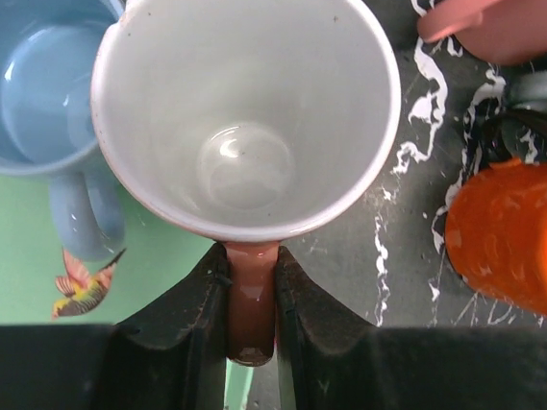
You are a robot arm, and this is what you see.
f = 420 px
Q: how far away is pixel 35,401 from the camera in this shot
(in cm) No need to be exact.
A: About 3 cm.
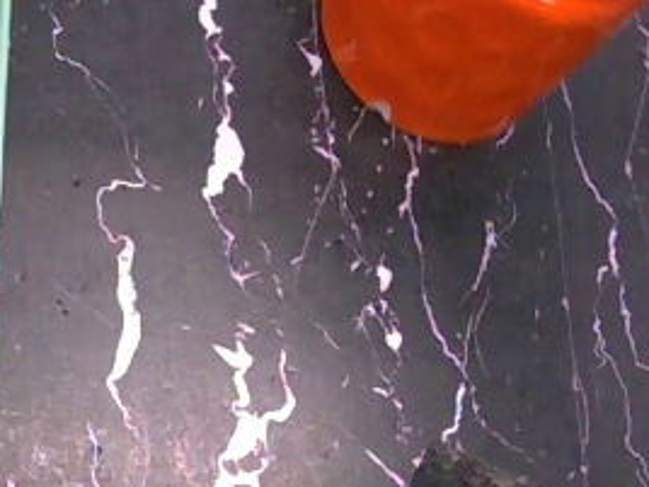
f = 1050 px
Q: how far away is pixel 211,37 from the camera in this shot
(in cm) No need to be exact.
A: About 38 cm.
